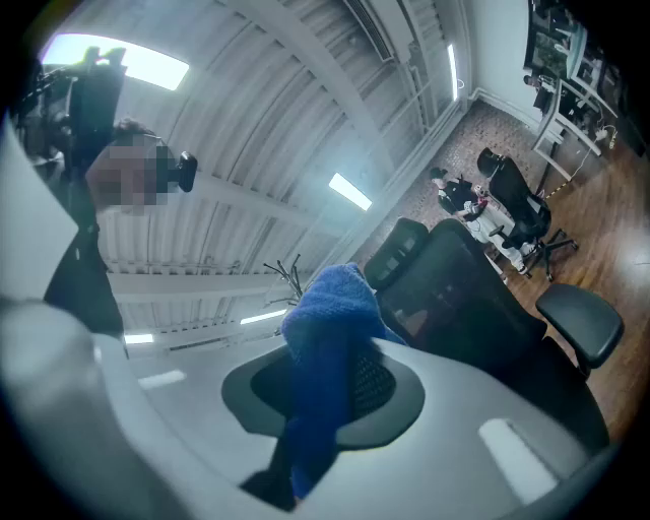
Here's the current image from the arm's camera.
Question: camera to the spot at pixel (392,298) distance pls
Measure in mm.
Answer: The spot at pixel (392,298) lies at roughly 641 mm from the camera.

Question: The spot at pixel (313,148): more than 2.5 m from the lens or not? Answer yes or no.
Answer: no

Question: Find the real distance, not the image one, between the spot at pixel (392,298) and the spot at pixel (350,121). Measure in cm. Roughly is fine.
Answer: Between the spot at pixel (392,298) and the spot at pixel (350,121), the distance is 230 cm.

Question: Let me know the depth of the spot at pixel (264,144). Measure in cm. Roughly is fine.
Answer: In this image, the depth of the spot at pixel (264,144) is roughly 141 cm.

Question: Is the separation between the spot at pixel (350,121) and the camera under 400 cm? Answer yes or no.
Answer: yes

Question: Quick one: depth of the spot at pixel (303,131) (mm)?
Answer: The estimated depth of the spot at pixel (303,131) from the camera is 1523 mm.

